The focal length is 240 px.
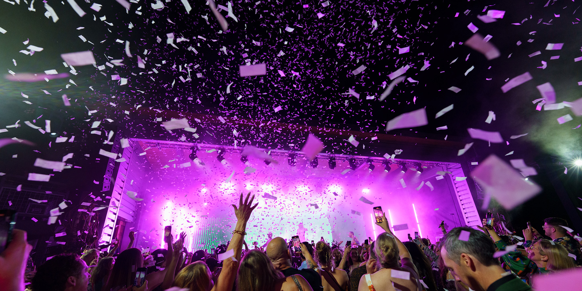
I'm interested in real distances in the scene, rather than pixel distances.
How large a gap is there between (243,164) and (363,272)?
1046 cm

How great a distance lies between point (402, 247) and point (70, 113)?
8094 millimetres

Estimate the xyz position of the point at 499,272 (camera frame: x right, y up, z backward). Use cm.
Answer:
(118, -71, -134)

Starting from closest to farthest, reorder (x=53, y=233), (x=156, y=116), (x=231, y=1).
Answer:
(x=231, y=1), (x=53, y=233), (x=156, y=116)

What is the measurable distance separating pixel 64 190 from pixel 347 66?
7.83 metres

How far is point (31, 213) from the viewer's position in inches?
216

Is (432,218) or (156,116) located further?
(432,218)

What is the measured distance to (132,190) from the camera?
921 centimetres

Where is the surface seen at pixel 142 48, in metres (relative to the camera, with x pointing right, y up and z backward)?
(-3.43, 2.24, -5.46)

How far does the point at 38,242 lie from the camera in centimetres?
533

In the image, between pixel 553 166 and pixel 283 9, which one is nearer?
pixel 283 9

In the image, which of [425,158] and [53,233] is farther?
[425,158]

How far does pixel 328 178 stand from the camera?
14.4 m

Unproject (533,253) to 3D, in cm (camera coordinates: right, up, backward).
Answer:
(274, -122, -268)

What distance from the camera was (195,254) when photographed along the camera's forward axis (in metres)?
3.67

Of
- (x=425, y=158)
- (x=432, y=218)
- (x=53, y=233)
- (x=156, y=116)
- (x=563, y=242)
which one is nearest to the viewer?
(x=563, y=242)

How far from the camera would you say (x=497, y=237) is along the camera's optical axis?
2832 millimetres

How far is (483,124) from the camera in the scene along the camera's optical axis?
9.41m

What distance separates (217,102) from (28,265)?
5507mm

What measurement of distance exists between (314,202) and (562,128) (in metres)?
11.4

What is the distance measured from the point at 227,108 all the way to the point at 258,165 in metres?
5.00

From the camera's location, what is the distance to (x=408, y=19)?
5207mm

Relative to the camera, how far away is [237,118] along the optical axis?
8250 mm
